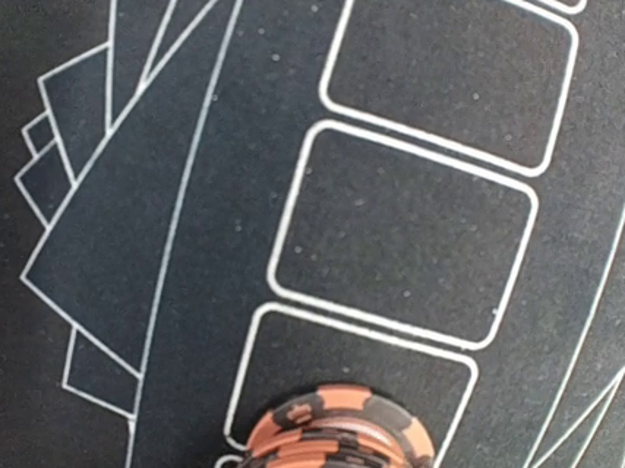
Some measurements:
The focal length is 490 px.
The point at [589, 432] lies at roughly 93 millimeters from the camera.
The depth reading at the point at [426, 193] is 90 millimeters.
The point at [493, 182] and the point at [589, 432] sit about 62 millimeters from each other.
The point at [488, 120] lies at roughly 88 millimeters from the camera.
